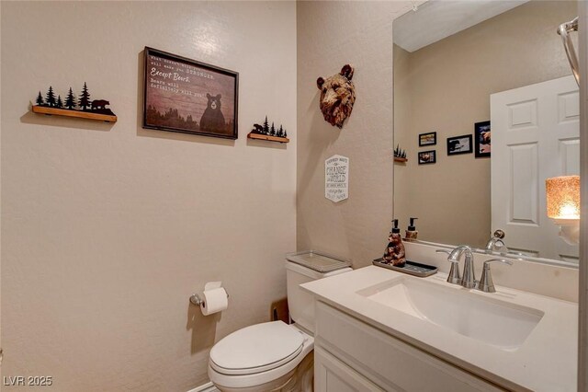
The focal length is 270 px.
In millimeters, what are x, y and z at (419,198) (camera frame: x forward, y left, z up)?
(1290, -606, -11)

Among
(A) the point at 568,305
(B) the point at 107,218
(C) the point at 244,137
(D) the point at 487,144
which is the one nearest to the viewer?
(A) the point at 568,305

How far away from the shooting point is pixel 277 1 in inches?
72.9

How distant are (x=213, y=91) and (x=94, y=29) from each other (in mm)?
589

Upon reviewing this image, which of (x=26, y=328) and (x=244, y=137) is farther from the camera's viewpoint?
(x=244, y=137)

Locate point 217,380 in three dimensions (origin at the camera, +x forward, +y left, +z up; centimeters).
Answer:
(116, 33, -80)

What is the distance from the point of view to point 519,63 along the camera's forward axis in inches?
38.5

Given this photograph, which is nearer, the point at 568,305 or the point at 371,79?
the point at 568,305

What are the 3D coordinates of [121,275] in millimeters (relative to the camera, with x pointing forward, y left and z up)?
(1343, 866, -399)

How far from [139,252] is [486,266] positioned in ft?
5.12

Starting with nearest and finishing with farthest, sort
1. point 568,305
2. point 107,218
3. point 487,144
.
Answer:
point 568,305
point 487,144
point 107,218

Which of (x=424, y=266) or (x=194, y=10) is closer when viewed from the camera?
(x=424, y=266)

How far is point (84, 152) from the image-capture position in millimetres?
1248

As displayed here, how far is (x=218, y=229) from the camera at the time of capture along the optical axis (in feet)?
5.32

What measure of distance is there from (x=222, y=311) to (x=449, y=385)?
1318mm

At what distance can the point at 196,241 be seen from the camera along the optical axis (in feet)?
5.08

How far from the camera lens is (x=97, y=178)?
128 centimetres

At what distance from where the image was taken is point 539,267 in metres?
0.92

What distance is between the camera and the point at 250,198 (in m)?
1.74

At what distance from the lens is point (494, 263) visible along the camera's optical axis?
1.03 metres

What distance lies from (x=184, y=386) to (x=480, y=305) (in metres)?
1.57

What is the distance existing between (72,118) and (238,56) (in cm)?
96

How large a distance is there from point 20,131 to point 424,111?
5.86 feet
